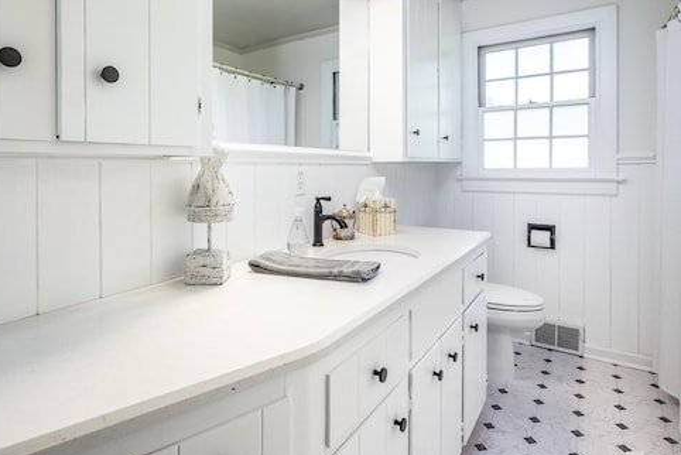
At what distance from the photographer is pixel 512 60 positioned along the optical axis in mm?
3185

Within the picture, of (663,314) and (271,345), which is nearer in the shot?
(271,345)

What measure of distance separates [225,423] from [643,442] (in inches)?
85.7

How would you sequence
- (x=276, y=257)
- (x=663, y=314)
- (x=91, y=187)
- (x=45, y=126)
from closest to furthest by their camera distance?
(x=45, y=126) → (x=91, y=187) → (x=276, y=257) → (x=663, y=314)

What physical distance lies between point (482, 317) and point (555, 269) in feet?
4.30

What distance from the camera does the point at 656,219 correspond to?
2601 mm

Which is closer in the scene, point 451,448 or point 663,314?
point 451,448

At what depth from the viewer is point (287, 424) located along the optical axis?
72 cm

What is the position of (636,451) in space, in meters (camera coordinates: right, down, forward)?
(1.28, 0.97, 1.98)

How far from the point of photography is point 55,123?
71 cm

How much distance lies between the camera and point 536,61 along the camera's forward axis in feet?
10.2

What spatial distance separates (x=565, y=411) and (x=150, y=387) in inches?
92.1

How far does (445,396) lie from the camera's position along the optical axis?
1531mm

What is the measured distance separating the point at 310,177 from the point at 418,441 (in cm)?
108

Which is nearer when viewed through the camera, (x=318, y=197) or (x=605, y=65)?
(x=318, y=197)

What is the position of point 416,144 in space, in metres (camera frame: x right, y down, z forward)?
(0.40, -0.44, 2.41)

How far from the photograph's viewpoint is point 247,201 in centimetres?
152

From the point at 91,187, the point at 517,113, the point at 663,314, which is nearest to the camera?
the point at 91,187

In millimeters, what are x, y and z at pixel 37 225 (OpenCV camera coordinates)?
(-627, -4, 887)

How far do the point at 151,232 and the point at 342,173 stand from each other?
1.16 meters

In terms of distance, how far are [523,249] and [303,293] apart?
2528 mm

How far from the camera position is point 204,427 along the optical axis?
0.62 metres

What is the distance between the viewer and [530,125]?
10.3 ft
